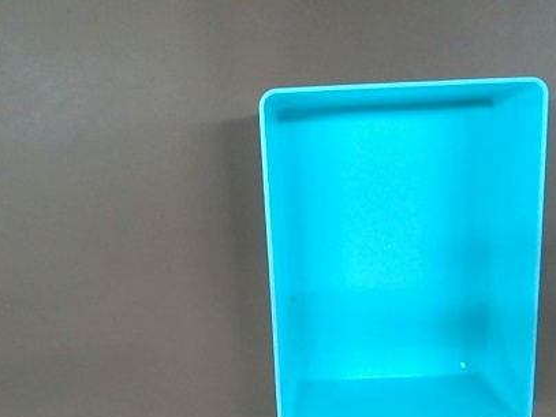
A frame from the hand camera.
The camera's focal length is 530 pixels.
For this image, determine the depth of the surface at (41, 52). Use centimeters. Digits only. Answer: 50.8
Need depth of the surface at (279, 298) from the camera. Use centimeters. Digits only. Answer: 46.1
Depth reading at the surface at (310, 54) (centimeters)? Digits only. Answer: 49.6
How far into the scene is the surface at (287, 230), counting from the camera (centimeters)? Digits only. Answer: 51.7
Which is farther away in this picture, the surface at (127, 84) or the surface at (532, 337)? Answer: surface at (127, 84)
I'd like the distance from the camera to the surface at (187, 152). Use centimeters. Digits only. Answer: 51.3
